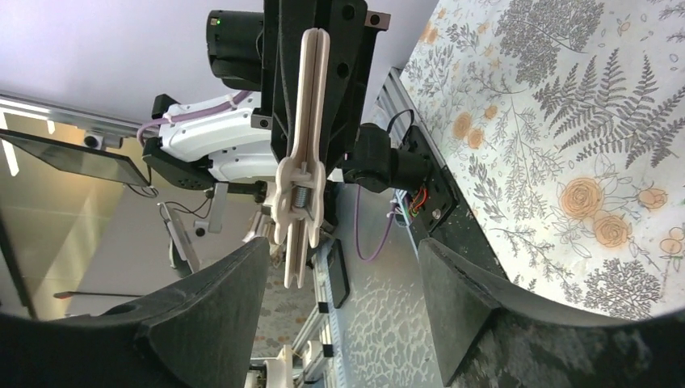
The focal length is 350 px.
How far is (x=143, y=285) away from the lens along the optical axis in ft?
6.959

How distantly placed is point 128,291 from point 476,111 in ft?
7.493

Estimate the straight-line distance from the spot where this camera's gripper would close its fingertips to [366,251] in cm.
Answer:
57.8

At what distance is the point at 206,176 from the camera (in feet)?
1.645

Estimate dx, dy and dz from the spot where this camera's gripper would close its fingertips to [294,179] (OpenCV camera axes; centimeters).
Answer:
(-2.4, -2.7, 1.9)

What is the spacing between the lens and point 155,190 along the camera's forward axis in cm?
94.6

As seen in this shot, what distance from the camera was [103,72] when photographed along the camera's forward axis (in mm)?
677

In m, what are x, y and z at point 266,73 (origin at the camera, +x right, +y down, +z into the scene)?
(-0.054, -0.085, 0.239)

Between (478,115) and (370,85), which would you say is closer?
(478,115)

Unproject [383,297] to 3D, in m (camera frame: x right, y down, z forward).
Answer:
(0.067, 0.178, 0.622)

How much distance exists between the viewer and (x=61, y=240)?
306.3 cm

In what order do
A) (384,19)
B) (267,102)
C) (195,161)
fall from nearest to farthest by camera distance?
(384,19)
(267,102)
(195,161)

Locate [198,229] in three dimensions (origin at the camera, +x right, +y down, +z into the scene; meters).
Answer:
(-0.376, 0.081, 0.888)

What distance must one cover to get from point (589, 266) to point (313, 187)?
0.909ft

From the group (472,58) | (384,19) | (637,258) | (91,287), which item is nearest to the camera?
(384,19)

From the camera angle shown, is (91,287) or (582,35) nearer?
(582,35)

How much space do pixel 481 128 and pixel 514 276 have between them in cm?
19.9

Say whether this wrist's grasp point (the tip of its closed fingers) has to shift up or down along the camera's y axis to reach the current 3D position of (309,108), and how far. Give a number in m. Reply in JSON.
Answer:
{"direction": "up", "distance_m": 0.060}

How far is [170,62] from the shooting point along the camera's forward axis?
2.223 ft

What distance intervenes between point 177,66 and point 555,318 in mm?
777

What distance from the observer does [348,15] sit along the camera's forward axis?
8.09 inches

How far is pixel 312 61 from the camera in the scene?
0.503ft

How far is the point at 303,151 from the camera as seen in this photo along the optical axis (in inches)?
6.72

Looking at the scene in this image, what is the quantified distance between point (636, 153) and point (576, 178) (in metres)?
0.053

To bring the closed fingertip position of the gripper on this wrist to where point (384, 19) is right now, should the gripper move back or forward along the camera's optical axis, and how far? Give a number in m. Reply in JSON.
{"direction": "forward", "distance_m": 0.071}

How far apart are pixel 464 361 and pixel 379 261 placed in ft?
1.888

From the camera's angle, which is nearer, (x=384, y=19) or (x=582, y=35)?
(x=384, y=19)
